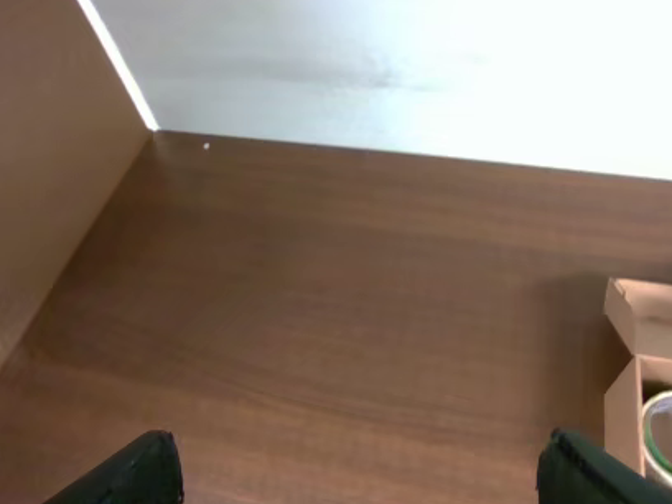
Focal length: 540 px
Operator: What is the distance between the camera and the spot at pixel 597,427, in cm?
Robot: 53.5
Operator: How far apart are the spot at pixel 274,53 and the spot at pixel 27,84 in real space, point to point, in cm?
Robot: 30.8
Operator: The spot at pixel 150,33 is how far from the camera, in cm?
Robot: 77.2
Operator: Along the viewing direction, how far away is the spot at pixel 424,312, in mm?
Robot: 648
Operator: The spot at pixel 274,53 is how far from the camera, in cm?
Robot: 73.9
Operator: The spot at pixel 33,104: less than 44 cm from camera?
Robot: No.
